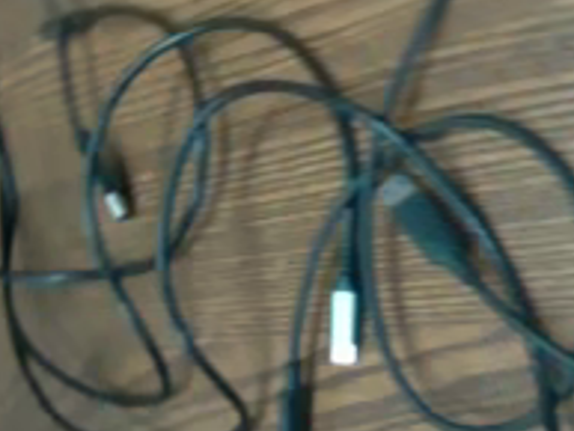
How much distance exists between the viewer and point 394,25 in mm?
334

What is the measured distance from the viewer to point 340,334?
13.97 inches

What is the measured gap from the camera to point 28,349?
546mm

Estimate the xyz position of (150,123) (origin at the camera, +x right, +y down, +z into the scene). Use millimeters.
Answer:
(-61, -42, 447)

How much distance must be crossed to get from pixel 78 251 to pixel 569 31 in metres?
0.30

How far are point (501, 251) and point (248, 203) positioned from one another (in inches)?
4.97

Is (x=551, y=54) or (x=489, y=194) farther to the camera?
(x=489, y=194)

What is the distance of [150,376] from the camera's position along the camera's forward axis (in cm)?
46.0

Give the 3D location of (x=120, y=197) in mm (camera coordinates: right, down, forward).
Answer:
(-77, -9, 465)

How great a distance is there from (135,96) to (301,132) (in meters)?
0.12

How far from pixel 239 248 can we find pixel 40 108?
0.570ft

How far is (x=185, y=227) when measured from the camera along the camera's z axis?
0.43 meters

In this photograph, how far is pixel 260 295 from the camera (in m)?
0.40

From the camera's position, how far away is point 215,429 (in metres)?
0.42

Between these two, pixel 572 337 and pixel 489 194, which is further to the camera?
pixel 489 194

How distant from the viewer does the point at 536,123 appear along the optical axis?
293 mm

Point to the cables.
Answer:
[400, 203]
